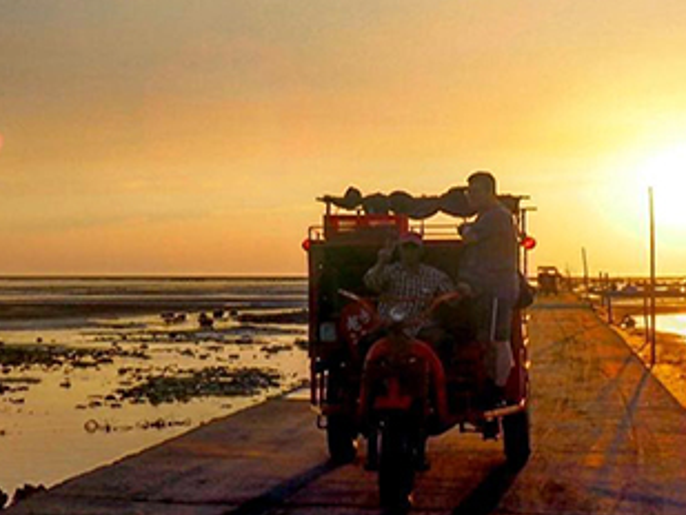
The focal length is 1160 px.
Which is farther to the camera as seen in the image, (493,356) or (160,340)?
(160,340)

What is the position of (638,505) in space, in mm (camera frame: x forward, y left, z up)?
(10769, -2772, -2324)

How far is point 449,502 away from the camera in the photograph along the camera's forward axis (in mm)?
10967

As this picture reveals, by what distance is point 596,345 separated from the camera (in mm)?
36180

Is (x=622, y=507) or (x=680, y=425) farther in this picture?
(x=680, y=425)

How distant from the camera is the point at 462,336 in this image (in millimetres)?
11754

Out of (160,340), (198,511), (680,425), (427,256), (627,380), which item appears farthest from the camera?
(160,340)

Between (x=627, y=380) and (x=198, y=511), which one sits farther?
(x=627, y=380)

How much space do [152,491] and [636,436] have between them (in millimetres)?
7317

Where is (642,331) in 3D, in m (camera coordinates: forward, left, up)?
(53.85, -13.99, -3.48)

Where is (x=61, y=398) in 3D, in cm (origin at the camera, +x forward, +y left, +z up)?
(2609, 635, -318)

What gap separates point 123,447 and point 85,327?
46800 mm

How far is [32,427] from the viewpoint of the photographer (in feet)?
69.0

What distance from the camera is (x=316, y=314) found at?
41.2ft

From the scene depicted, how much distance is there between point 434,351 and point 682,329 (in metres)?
51.9

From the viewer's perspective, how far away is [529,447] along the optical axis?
45.1ft

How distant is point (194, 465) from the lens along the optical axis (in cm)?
1325

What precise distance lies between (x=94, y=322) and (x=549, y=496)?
60770 millimetres

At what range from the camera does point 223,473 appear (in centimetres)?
1263

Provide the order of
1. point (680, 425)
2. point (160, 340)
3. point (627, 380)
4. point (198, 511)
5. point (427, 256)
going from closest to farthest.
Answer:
point (198, 511), point (427, 256), point (680, 425), point (627, 380), point (160, 340)

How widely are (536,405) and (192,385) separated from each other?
38.0 ft

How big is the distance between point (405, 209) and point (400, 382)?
4.79m

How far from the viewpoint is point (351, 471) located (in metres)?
12.8
